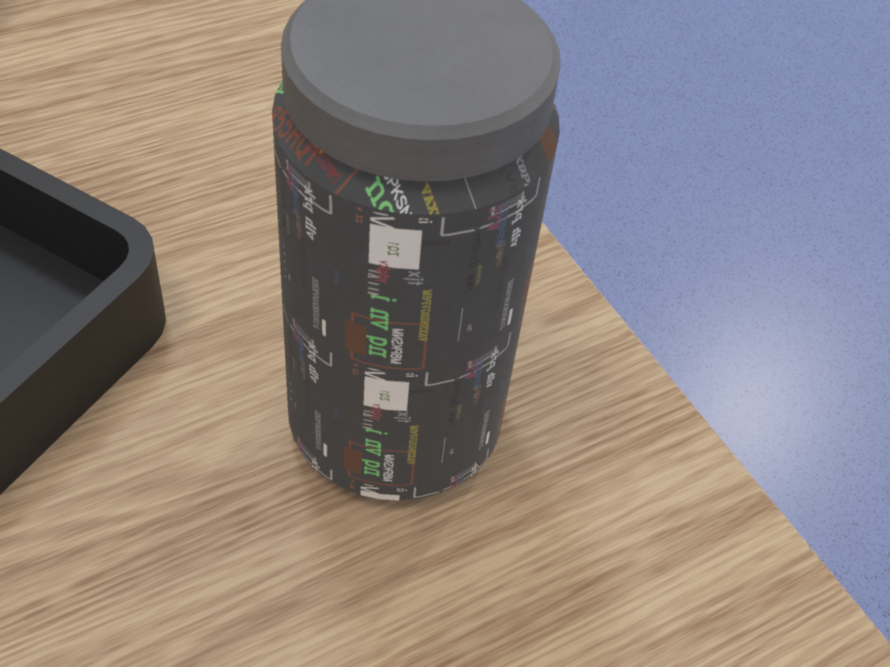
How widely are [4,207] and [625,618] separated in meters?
0.24

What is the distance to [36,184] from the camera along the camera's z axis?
355 millimetres

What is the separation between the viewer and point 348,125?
0.23 meters

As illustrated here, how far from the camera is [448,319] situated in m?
0.26

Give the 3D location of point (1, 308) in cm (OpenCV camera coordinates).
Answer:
(-14.2, -0.8, 36.1)

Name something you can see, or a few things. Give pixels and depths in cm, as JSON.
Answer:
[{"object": "jar", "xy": [408, 229], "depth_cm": 23.9}]

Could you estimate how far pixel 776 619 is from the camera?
315mm

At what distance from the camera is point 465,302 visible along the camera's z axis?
0.856 ft

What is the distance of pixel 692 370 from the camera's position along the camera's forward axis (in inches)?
46.29

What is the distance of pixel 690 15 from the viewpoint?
62.65 inches

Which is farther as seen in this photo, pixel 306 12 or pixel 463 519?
pixel 463 519

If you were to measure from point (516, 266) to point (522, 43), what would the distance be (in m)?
0.05

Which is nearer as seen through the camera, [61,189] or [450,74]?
[450,74]

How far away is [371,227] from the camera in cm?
24.0

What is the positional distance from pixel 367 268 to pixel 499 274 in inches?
1.25

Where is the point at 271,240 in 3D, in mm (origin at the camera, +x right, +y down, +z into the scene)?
(-60, -32, 393)

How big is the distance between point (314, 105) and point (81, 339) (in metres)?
0.13

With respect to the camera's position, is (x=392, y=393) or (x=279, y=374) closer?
(x=392, y=393)
